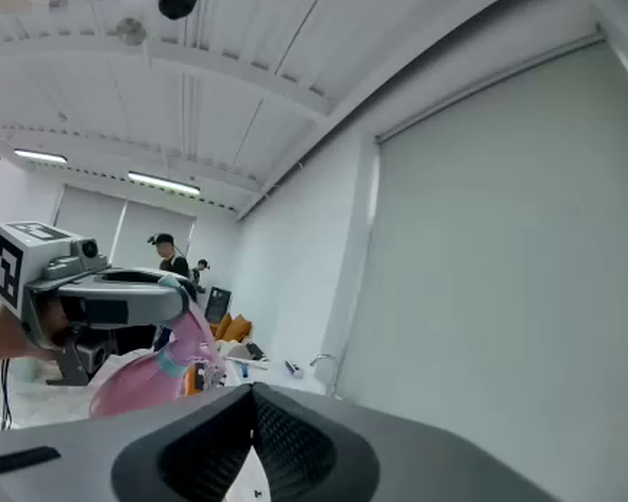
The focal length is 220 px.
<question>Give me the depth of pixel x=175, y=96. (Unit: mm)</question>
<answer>Roughly 1573 mm from the viewpoint.</answer>
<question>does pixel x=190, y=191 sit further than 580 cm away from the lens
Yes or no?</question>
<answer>No</answer>
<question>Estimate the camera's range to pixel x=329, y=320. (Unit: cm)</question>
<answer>Maybe 130.5 cm.</answer>
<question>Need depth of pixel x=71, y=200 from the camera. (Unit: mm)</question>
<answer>Its depth is about 2650 mm.</answer>
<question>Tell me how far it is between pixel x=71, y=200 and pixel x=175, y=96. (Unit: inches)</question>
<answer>Best guess: 143.1 in.</answer>
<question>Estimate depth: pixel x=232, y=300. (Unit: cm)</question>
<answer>Maybe 353.4 cm.</answer>
